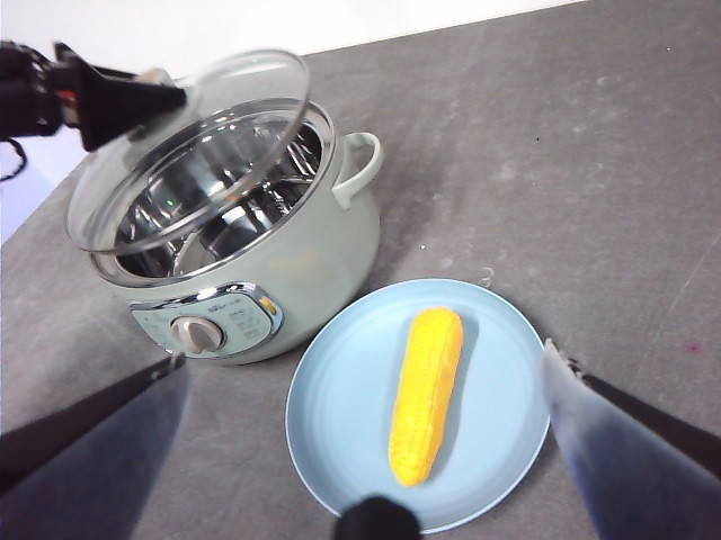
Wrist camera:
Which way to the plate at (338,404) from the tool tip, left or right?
Left

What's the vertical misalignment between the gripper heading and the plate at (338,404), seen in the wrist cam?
7.0 inches down

